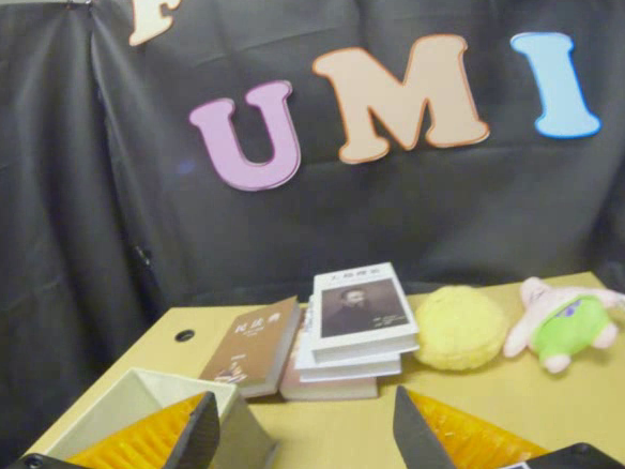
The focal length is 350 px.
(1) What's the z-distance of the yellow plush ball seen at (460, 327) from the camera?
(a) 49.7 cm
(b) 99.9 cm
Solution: (a) 49.7 cm
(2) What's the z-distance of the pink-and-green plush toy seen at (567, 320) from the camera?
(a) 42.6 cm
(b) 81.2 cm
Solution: (a) 42.6 cm
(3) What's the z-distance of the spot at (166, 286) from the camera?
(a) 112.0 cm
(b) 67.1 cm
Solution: (a) 112.0 cm
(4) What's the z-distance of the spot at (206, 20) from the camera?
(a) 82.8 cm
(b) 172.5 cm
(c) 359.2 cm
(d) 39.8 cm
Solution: (a) 82.8 cm
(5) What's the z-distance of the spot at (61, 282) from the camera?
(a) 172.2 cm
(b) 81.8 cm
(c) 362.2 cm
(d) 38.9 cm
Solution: (b) 81.8 cm
